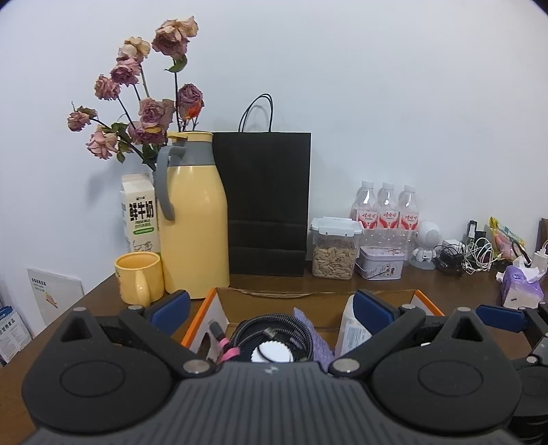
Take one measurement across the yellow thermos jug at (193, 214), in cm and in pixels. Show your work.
Physical size: about 13.0 cm
Opposite edges: (157, 217), (227, 212)
Size in the image = sqrt((227 - 157)^2 + (217 - 212)^2) = 70 px
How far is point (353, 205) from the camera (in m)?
0.650
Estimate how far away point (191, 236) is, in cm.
43.3
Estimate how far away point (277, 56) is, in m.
0.568
